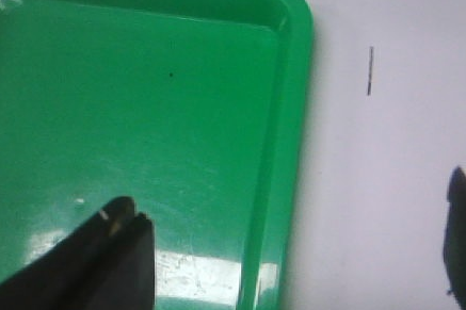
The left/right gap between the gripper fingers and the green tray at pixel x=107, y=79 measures 12.6 cm to the left.
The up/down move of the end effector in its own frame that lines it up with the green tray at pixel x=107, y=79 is 5.0 cm down.
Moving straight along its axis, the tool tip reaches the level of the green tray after 24.0 cm.
